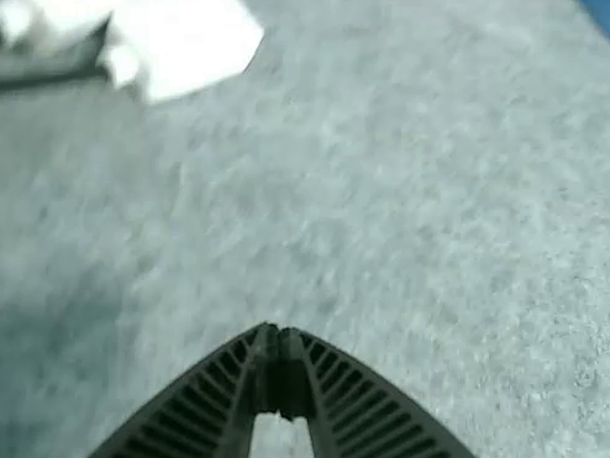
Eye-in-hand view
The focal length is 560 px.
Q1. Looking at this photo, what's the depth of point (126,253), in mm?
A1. 174mm

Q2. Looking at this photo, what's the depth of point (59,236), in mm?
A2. 167mm

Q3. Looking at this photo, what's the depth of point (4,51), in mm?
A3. 182mm

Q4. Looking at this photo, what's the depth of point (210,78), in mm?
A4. 205mm

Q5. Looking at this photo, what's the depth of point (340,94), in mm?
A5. 239mm

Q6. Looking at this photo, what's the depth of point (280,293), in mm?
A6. 191mm

